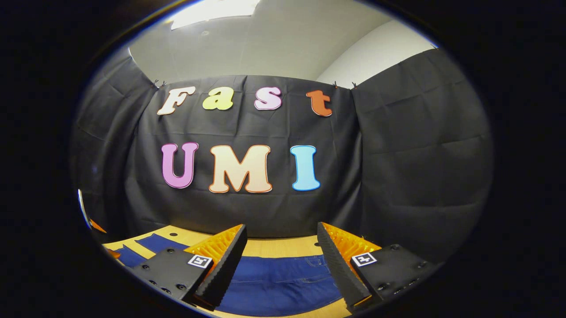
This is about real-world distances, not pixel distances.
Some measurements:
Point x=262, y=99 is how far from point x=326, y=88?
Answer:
Roughly 50.5 centimeters in a straight line.
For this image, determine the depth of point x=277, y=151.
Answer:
About 76.7 centimeters from the camera.
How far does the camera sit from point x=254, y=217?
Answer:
Estimated at 70.4 centimeters.
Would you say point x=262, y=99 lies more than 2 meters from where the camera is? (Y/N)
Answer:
N
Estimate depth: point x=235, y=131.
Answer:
74.2 centimeters.
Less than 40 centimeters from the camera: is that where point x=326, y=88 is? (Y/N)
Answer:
N
